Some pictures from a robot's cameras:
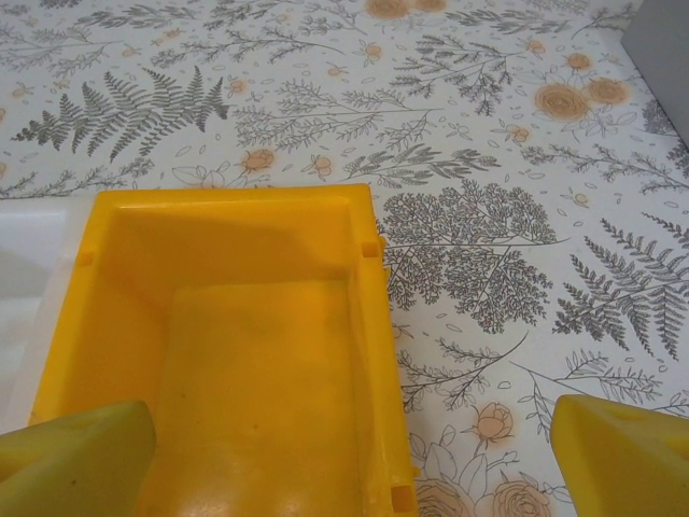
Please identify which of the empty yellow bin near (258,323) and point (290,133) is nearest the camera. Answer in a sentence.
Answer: That's the empty yellow bin near (258,323).
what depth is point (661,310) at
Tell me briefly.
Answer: Roughly 23.8cm.
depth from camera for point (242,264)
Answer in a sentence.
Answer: It's roughly 22.5cm from the lens.
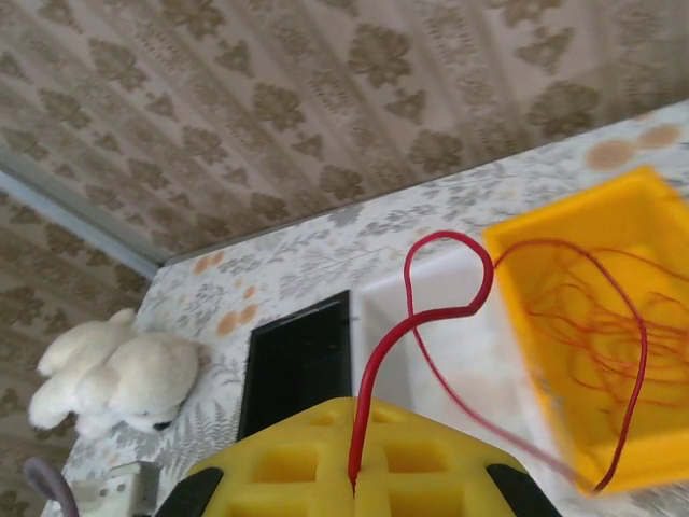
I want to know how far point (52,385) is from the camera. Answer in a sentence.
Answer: Point (52,385) sits about 53.4cm away.
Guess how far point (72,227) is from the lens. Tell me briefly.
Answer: Depth: 76.1cm.
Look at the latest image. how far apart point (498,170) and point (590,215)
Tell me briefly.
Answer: Somewhere around 17.4cm.
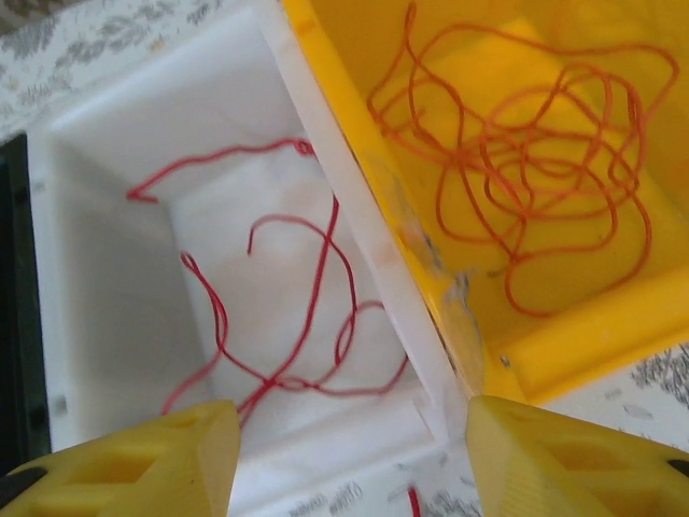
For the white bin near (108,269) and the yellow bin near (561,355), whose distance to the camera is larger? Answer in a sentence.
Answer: The white bin is more distant.
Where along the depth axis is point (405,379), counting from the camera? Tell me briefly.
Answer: About 18.1cm from the camera.
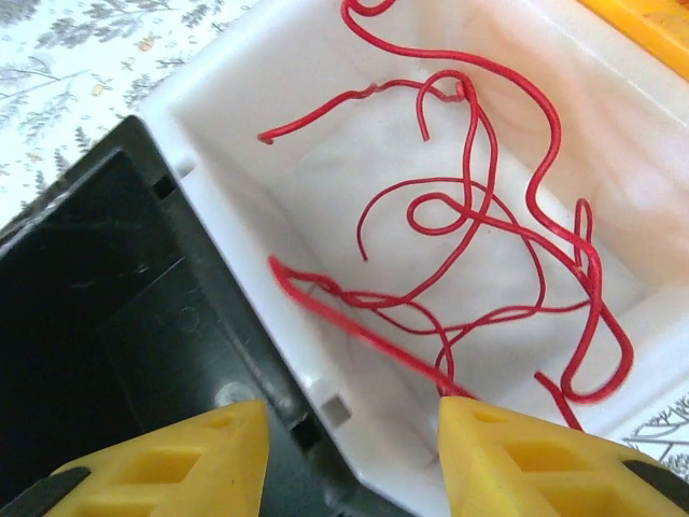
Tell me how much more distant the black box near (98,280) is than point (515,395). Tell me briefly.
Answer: Roughly 2.8cm farther from the camera.
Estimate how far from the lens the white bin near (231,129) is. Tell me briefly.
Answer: Close to 16.6cm.
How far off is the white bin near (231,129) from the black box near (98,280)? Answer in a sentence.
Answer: I'd say 9.8cm.
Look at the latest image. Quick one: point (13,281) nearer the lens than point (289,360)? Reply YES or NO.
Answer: NO
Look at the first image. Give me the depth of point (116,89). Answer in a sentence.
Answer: I'd estimate 33.1cm.
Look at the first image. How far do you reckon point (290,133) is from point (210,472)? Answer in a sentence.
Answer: That's roughly 22.3cm.
